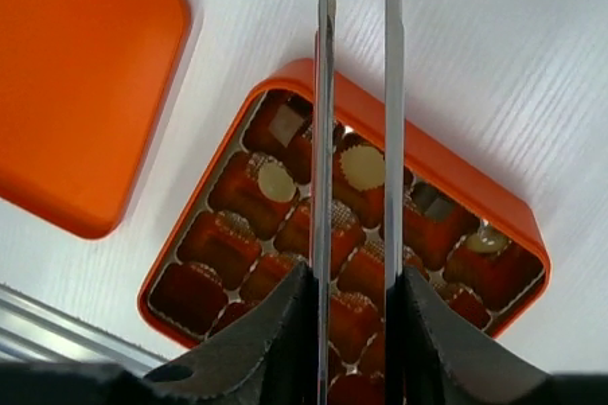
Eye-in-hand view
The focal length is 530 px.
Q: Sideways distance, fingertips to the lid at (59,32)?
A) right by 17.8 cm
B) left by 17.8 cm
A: B)
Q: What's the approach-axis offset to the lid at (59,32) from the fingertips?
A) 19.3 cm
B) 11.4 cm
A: A)
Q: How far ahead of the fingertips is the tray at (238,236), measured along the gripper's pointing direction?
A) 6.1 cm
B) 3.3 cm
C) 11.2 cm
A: C)
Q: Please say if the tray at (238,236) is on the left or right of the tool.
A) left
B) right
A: A)
